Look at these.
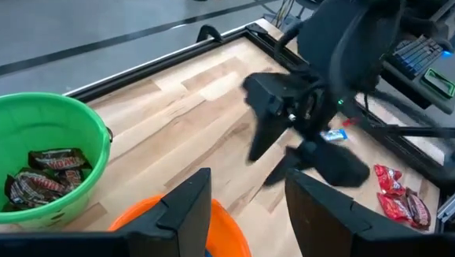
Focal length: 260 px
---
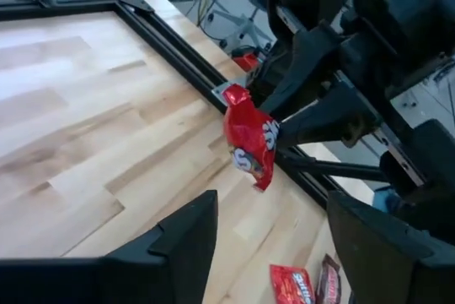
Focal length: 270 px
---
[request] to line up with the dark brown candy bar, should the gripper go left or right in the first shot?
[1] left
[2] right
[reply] [1] left
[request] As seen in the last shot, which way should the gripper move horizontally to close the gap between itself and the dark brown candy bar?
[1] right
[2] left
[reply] [1] right
